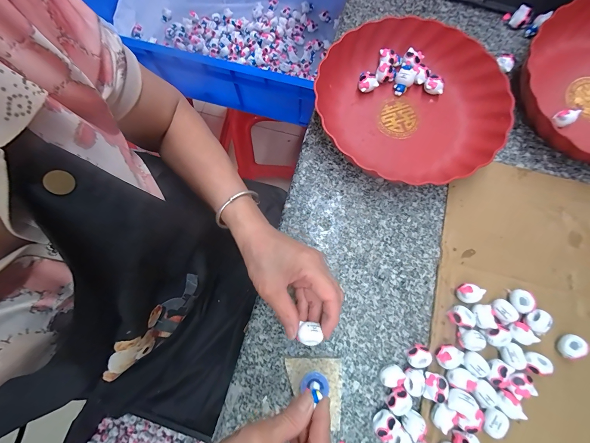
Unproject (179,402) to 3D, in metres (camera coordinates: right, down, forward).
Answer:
(-0.162, 0.254, 0.371)

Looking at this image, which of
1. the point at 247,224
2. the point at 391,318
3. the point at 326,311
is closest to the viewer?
the point at 326,311

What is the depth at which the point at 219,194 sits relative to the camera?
0.298 meters

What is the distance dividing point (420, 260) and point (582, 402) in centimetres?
21.8

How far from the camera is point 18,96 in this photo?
14.1cm

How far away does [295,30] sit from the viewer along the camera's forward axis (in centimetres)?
72.5

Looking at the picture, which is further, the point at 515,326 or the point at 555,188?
the point at 555,188

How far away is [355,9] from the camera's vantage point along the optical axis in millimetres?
438

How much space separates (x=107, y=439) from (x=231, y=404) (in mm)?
900

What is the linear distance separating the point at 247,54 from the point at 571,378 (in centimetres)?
85.9

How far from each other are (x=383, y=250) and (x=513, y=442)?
0.239 meters

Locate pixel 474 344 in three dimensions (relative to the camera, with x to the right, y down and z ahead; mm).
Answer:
(194, 133, 286)

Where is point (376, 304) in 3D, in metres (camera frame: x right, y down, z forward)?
(0.099, 0.101, 0.321)

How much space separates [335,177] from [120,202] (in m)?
0.253

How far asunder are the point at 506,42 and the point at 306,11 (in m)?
0.562

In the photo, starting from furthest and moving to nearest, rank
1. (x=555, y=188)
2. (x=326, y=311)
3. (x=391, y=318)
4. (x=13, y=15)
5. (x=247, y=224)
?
(x=555, y=188) → (x=391, y=318) → (x=247, y=224) → (x=326, y=311) → (x=13, y=15)

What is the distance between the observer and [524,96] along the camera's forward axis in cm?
35.5

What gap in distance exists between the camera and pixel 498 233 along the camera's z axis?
334 mm

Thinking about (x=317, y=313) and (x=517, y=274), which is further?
(x=517, y=274)

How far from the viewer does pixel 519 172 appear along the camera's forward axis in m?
0.357

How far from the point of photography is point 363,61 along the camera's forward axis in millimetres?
393

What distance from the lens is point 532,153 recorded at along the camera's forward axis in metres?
0.366

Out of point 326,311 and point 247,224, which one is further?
point 247,224
